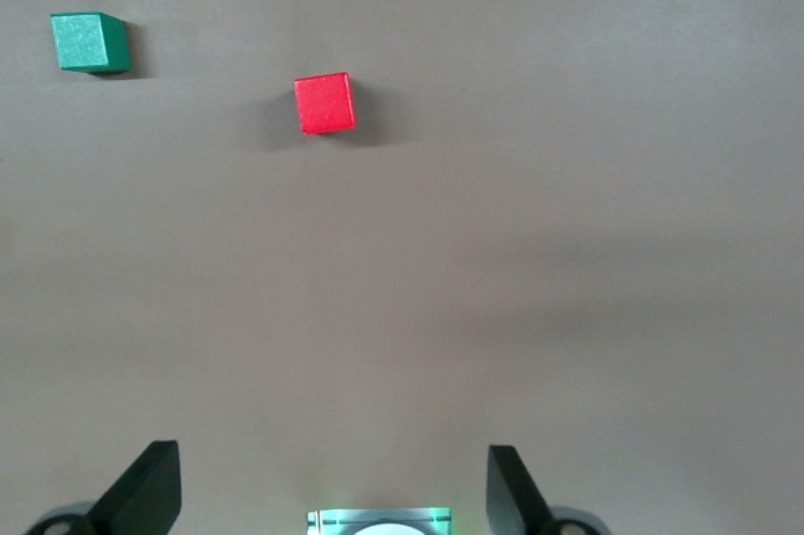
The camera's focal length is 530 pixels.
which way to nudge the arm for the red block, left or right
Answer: Looks like left.
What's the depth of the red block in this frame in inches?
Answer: Estimated at 18.7 inches.
